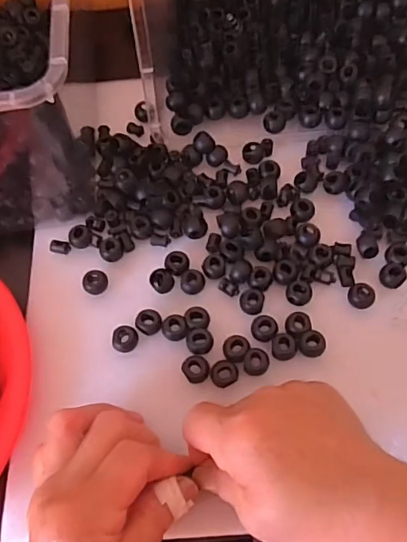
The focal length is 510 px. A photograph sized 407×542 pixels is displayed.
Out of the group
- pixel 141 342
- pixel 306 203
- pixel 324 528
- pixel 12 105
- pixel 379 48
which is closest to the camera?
pixel 324 528

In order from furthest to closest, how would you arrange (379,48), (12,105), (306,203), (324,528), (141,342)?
(379,48), (306,203), (141,342), (12,105), (324,528)

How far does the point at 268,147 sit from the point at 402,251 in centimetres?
13.3

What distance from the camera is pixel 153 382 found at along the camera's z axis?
1.076ft

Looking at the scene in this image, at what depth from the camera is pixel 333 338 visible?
0.340 metres

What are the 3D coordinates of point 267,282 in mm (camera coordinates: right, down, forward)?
(45, 8, 353)

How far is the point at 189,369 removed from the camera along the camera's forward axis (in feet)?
1.068

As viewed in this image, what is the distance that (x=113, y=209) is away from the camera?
38.0cm

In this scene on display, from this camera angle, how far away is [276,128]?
40.5 cm

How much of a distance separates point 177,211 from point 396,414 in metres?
0.207

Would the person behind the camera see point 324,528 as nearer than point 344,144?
Yes

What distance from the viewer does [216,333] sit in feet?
1.112

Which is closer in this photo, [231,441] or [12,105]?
[231,441]

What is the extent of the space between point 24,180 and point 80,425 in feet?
0.691

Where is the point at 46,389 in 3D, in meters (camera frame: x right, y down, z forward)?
(-0.101, 0.076, 0.324)

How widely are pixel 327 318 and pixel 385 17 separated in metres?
0.275

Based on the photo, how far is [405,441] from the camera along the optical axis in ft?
1.014

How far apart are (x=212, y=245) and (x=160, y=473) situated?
0.535 ft

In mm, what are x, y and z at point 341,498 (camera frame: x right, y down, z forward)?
(59, 97, 213)

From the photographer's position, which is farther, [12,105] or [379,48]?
[379,48]

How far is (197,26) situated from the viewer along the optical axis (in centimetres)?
43.7

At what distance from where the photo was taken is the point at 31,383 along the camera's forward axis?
12.78 inches

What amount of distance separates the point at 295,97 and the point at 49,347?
0.891ft
